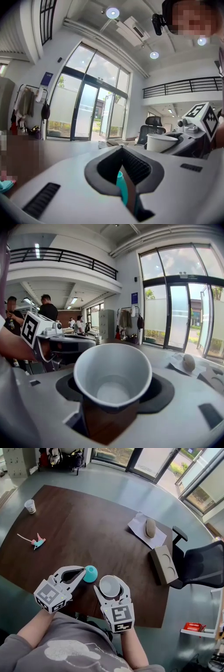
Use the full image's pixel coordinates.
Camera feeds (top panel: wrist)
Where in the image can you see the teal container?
(120, 186)

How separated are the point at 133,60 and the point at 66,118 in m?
4.482

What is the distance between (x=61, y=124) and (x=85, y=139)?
1.105 meters

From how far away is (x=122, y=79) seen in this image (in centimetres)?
377.2

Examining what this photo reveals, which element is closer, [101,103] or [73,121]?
[73,121]

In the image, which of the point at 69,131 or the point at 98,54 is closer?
the point at 69,131

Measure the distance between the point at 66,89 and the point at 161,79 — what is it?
5.123 meters

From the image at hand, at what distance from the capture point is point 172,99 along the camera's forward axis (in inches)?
101.84

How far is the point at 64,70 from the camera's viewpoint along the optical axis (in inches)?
82.83

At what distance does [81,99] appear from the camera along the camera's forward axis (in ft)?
8.387

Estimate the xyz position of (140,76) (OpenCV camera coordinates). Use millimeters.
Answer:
(2059, -2665, 4228)

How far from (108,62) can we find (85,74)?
1.660 meters

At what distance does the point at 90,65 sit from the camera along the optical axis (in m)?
2.694

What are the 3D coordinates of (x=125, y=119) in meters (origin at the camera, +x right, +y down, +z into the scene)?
(0.772, 0.435, 3.634)

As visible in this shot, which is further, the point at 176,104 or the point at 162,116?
the point at 162,116

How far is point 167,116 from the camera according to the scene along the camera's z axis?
5.093 meters

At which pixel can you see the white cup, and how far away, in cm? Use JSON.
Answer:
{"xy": [160, 142], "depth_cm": 9.8}

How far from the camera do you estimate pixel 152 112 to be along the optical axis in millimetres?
4882

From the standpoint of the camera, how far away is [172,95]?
2599mm
